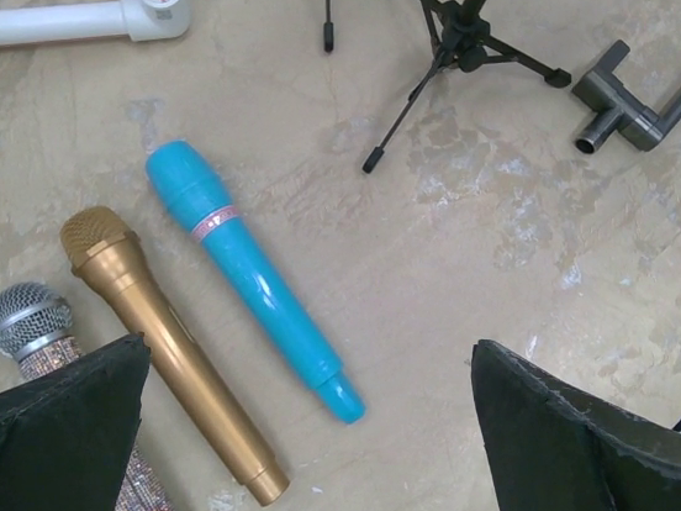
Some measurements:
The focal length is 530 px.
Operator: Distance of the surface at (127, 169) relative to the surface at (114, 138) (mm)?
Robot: about 28mm
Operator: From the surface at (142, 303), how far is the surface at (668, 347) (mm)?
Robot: about 406mm
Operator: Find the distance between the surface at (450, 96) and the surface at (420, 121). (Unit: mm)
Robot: about 37mm
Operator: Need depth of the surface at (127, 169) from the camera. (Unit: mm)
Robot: about 405mm
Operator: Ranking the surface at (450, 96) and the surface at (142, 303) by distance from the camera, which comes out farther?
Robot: the surface at (450, 96)
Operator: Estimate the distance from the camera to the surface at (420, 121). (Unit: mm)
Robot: about 442mm
